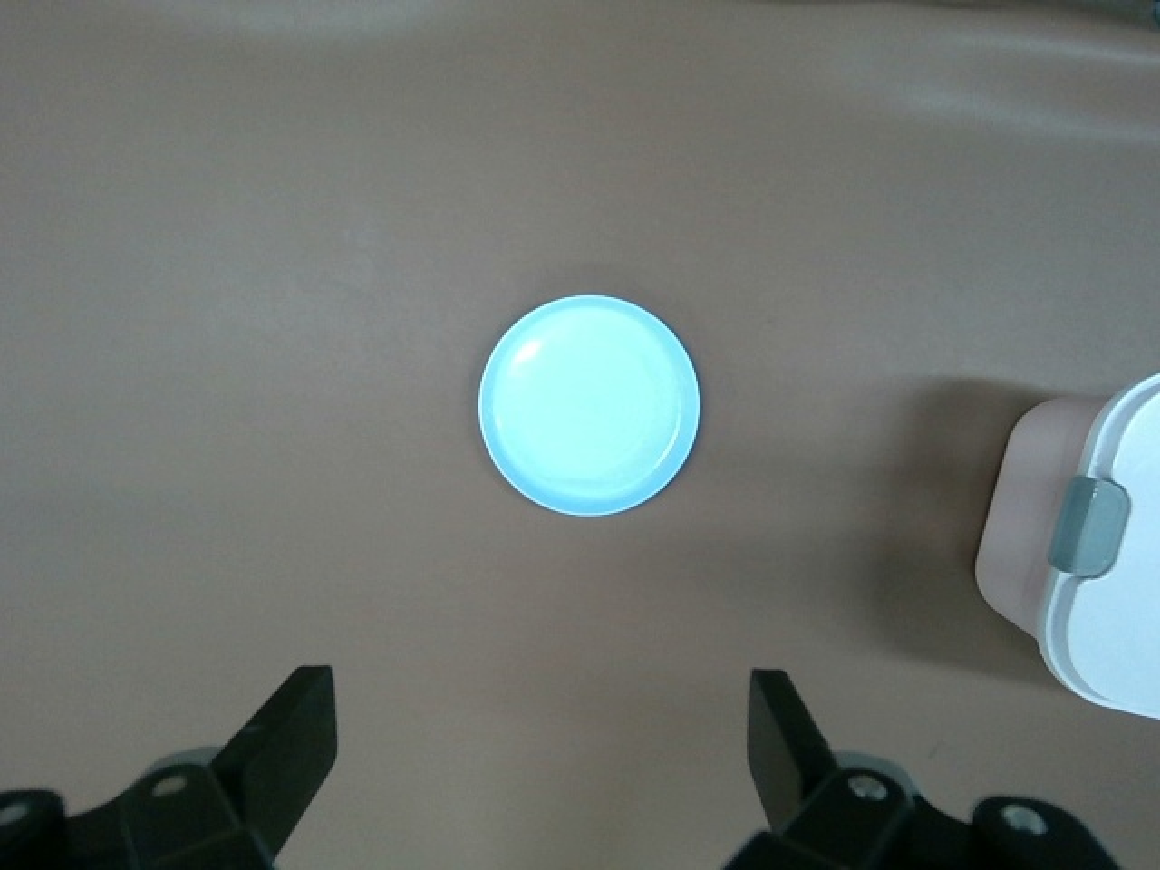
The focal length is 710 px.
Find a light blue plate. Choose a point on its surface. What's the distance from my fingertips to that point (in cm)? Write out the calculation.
Where the fingertips would meet: pixel (541, 708), depth ≈ 16.4 cm
Light blue plate: pixel (589, 399), depth ≈ 60.4 cm
Ahead = object depth - fingertip depth = 60.4 - 16.4 = 44.0 cm
Right of the fingertips ≈ 1.4 cm
Down from the fingertips ≈ -9.9 cm
Straight-line distance = √(ahead² + right² + down²) = √(44.0² + 1.4² + (-9.9)²) = 45.1 cm
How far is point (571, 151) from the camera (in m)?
0.590
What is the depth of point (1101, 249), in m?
0.597
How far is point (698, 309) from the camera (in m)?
0.602
